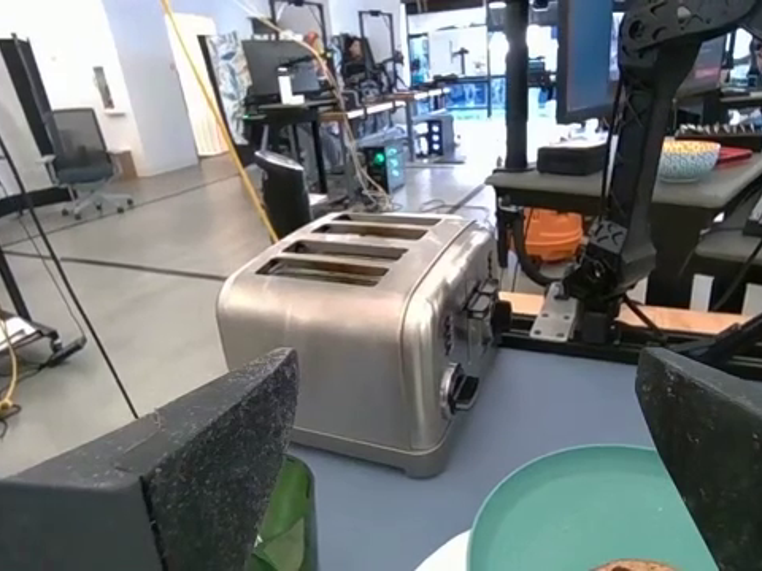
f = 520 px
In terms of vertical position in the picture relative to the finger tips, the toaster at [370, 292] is further up.
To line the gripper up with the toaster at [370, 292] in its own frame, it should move 6.2 cm left and 10.7 cm down.
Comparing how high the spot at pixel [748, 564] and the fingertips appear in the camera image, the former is lower.
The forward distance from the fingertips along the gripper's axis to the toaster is 34.7 cm.
